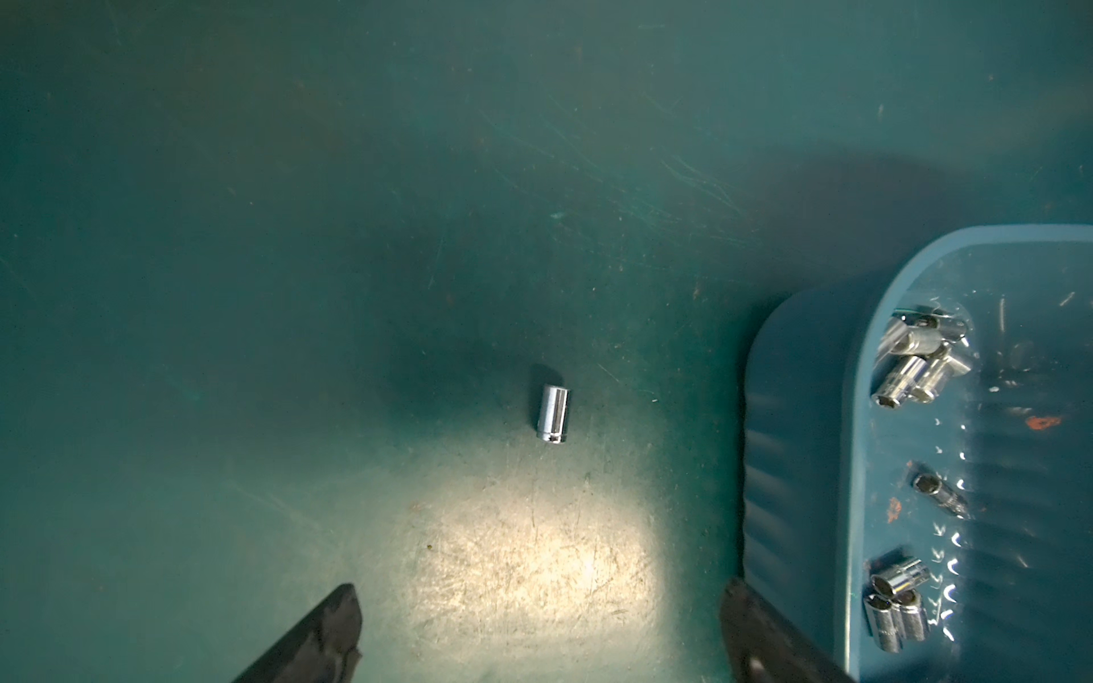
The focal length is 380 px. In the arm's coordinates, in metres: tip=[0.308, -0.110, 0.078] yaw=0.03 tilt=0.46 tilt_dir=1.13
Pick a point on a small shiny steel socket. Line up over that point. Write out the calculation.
Small shiny steel socket: pixel (555, 394)
Going straight down, the gripper lands at: (508, 476)
Gap right in the image ≈ 0.018 m
Gap up in the image ≈ 0.031 m
Image right, in the arm's axes = (cos(yaw), sin(yaw)) = (cos(0.03), sin(0.03)) = (1.000, 0.030)
Image up, in the arm's axes = (-sin(yaw), cos(yaw)) = (-0.030, 1.000)
Move = gap right * image right + gap up * image up = 0.018 * (1.000, 0.030) + 0.031 * (-0.030, 1.000) = (0.017, 0.032) m
Goal = tip + move = (0.308, -0.110) + (0.017, 0.032) = (0.325, -0.078) m
Distance to move = sqrt(0.017^2 + 0.032^2) = 0.036 m
Lined up already (within 0.02 m)? 0.036 >= 0.02, so no
